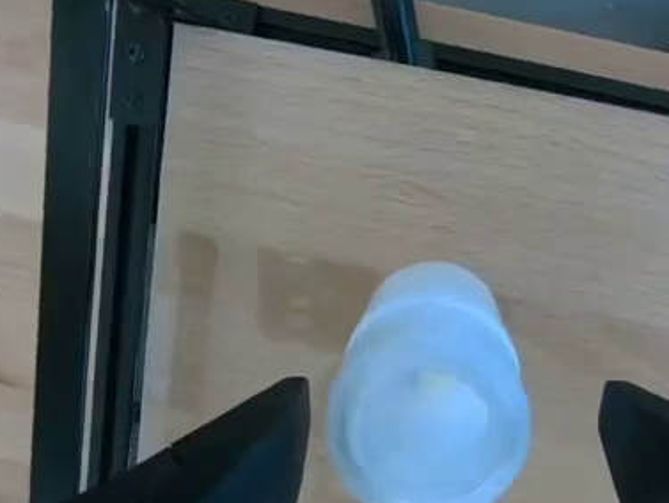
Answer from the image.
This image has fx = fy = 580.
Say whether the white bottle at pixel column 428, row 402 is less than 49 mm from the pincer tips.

yes

